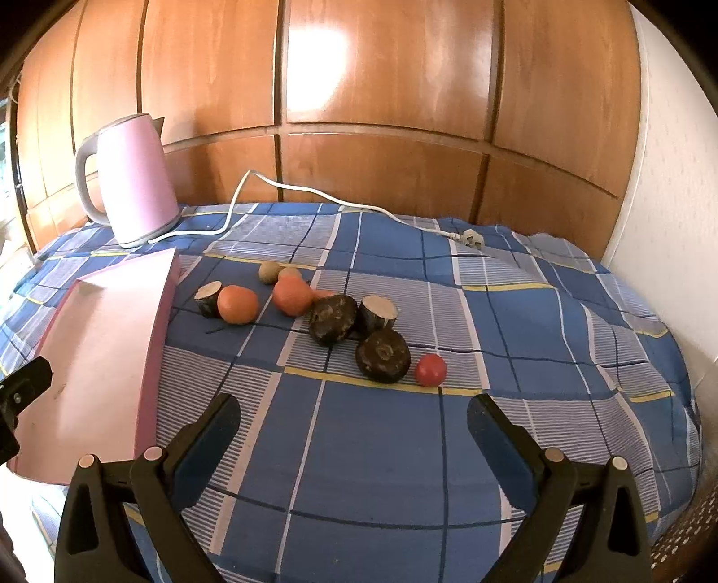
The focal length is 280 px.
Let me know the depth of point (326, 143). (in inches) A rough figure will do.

17

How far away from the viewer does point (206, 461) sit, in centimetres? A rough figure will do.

7

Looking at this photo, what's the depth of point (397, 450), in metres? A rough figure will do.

0.16

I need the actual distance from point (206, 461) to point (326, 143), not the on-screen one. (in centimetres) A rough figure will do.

50

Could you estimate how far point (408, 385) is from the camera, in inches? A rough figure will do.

8

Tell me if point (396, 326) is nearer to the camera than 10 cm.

no

